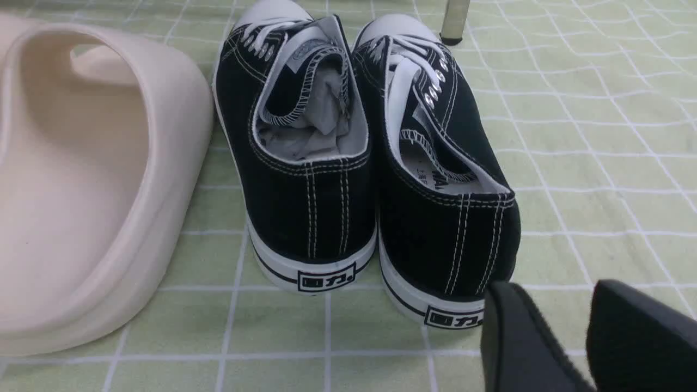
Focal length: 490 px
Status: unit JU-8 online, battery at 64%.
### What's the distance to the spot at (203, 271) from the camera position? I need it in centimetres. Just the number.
27.6

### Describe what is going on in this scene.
A pair of dark lace-up sneakers with white soles sits on a pale green surface, heels facing the camera. A smooth cream-colored object with a large opening is on the left, and dark gripper fingers reach in at the lower right.

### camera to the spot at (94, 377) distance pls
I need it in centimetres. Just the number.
23.1

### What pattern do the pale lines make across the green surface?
A grid

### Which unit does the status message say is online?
The unit online is JU-8.

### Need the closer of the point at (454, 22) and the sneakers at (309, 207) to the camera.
sneakers

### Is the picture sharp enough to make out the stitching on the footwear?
Yes, it is clear

